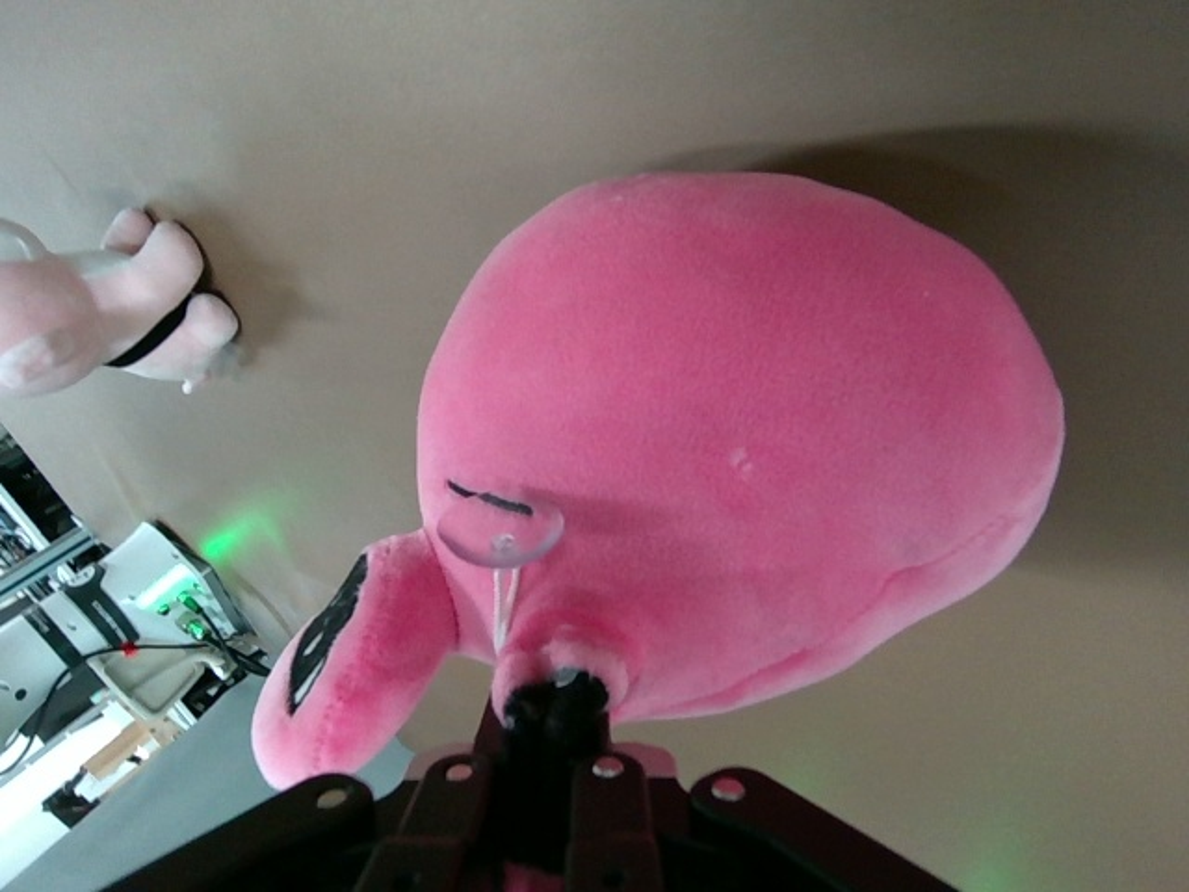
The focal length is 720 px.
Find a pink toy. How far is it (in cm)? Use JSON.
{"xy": [130, 305], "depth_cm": 47.9}
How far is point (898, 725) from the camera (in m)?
0.36
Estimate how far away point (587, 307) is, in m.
0.15
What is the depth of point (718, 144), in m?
0.24
